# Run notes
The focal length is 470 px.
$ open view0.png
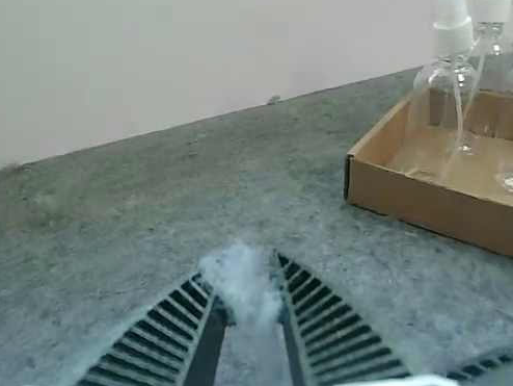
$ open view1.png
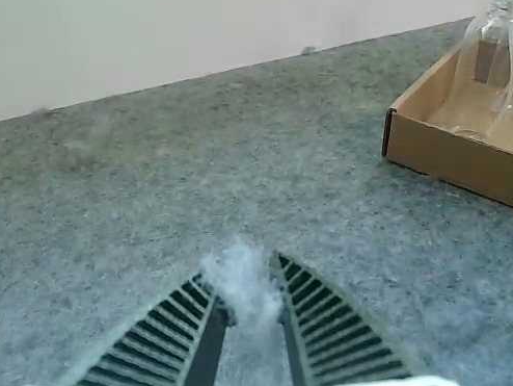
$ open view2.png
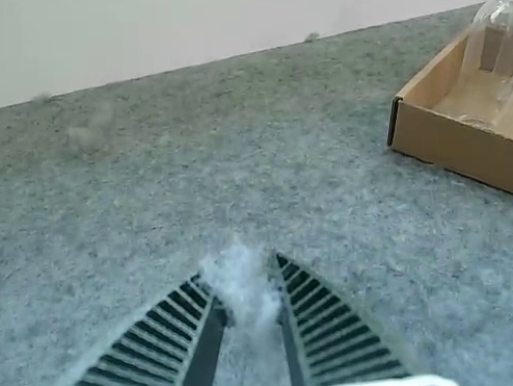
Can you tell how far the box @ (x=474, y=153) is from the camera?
The box @ (x=474, y=153) sits about 0.290 metres away.

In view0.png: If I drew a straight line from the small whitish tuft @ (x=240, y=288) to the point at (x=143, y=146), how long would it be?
Around 0.357 metres.

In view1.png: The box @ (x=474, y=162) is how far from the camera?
Around 0.288 metres.

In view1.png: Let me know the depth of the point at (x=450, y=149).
Its depth is about 0.294 metres.

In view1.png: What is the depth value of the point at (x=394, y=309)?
It's 0.241 metres away.

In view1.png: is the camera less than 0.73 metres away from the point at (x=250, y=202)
Yes.

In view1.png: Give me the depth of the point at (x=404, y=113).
The point at (x=404, y=113) sits about 0.324 metres away.

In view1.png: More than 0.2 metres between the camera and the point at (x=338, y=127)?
Yes.

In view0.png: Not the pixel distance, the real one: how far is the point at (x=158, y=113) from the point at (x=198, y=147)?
Roughly 0.062 metres in a straight line.

